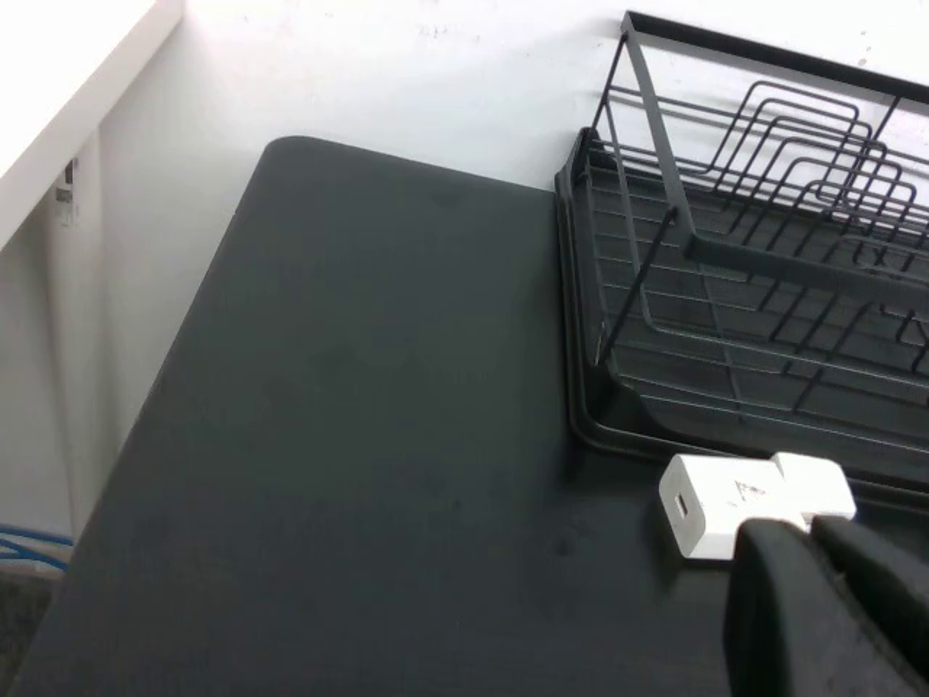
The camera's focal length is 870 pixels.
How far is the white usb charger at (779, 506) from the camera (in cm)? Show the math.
Real span ~ 9.8 cm
Edges: (662, 508), (855, 506)
Apparent span = sqrt((855 - 662)**2 + (508 - 506)**2) = 193 px
Distance = focal length * real span / apparent span = 870 * 9.8 / 193 = 44.2 cm
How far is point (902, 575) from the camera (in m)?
0.094
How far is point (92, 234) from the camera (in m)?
0.792
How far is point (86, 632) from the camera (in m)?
0.336
